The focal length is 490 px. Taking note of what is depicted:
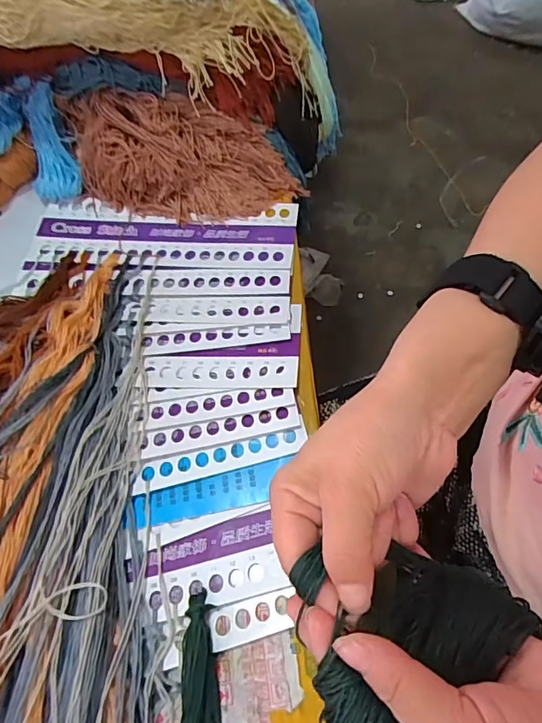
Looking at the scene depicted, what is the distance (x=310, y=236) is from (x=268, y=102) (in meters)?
0.715

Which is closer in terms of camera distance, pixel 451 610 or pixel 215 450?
pixel 451 610

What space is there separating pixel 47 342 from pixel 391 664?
0.345 metres

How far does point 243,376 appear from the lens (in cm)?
38.9

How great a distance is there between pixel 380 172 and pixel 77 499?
1.141m

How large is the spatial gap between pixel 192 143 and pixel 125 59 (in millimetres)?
75

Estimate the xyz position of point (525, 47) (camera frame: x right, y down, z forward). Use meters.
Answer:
(0.684, -0.825, 1.325)

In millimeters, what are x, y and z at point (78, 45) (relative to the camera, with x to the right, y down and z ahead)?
(-147, -244, 431)

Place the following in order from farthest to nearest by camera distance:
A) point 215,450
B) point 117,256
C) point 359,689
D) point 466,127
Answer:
1. point 466,127
2. point 117,256
3. point 215,450
4. point 359,689

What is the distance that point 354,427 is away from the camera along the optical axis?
0.648ft

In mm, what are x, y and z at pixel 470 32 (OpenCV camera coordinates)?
(552, -884, 1376)

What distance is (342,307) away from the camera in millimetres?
1098

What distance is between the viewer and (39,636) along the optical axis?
29.5 centimetres

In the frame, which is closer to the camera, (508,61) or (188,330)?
(188,330)

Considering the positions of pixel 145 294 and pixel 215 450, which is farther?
pixel 145 294

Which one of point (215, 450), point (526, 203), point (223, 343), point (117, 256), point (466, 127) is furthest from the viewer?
point (466, 127)

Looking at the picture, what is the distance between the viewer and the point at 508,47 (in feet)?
4.396

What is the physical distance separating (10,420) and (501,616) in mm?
340

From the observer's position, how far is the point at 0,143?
488 mm

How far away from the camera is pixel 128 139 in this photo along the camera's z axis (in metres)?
0.463

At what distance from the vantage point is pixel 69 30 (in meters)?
0.418

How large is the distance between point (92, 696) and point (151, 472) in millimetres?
142

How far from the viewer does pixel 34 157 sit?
1.642 ft
